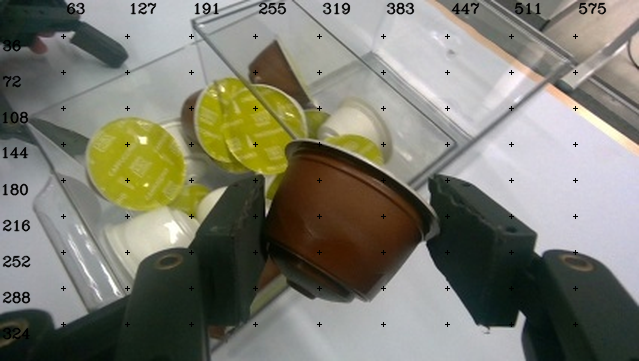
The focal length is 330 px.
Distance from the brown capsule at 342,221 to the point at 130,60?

32.9 cm or so.

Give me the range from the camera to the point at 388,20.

It's roughly 38.6 cm from the lens.

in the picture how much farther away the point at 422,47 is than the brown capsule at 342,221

It's 29.9 cm deeper.

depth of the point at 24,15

Around 24.2 cm.

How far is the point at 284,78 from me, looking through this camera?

About 20.4 cm from the camera.

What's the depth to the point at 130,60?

Depth: 31.2 cm.

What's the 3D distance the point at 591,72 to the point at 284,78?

It's about 172.6 cm.

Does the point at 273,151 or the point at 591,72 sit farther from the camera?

The point at 591,72 is further away.

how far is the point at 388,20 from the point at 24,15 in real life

My estimate is 34.0 cm.

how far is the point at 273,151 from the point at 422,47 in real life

Roughly 26.2 cm in a straight line.

